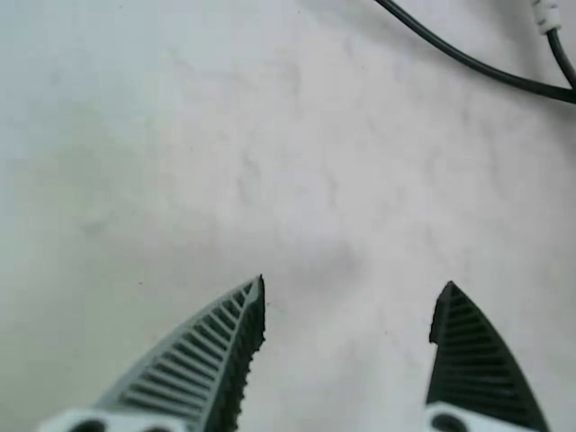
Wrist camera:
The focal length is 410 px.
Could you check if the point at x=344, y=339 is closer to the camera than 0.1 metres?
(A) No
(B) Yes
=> A
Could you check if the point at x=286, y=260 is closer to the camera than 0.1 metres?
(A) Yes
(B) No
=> B
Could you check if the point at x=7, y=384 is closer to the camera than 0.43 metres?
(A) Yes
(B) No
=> A
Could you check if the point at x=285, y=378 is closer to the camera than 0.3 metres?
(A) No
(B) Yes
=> B
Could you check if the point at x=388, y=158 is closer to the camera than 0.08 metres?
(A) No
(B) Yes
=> A
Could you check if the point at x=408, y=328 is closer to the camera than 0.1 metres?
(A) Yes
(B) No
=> B
